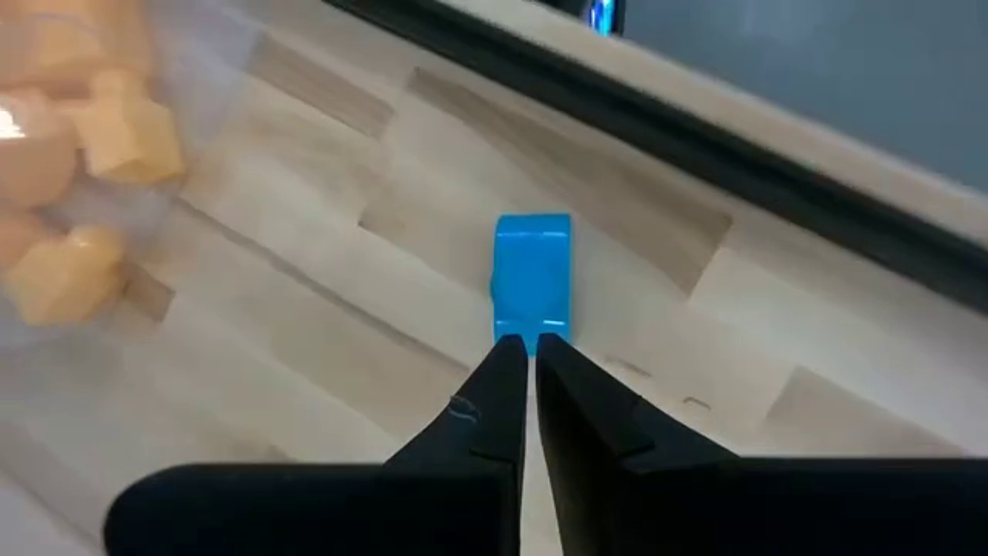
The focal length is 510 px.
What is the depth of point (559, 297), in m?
0.213
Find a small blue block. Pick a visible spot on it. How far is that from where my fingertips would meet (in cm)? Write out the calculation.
Where the fingertips would meet: pixel (540, 359), depth: about 10.9 cm
Small blue block: pixel (533, 237), depth: about 21.4 cm
Ahead = object depth - fingertip depth = 21.4 - 10.9 = 10.5 cm
Right of the fingertips: about 0.7 cm
Down from the fingertips: about -3.4 cm
Distance = sqrt(ahead^2 + right^2 + down^2) = sqrt(10.5^2 + 0.7^2 + (-3.4)^2) = 11.1 cm
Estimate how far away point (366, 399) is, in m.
0.275
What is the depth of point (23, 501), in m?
0.322
